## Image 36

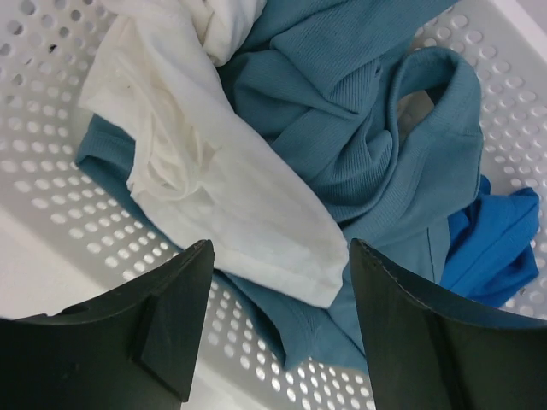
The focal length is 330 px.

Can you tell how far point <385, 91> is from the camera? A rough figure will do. ~19 centimeters
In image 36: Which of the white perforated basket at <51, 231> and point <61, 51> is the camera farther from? point <61, 51>
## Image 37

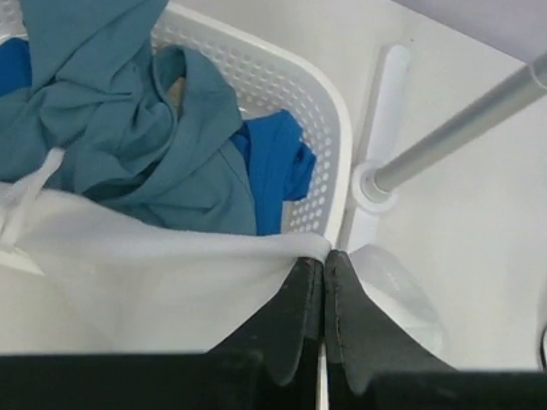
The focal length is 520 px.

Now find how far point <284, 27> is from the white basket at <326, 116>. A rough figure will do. ~16 centimeters
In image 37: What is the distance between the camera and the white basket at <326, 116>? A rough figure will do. ~48 centimeters
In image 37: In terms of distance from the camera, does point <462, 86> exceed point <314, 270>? yes
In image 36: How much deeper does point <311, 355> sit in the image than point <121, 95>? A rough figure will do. ~4 centimeters
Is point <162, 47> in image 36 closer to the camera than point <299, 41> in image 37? yes
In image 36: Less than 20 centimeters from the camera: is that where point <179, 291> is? yes
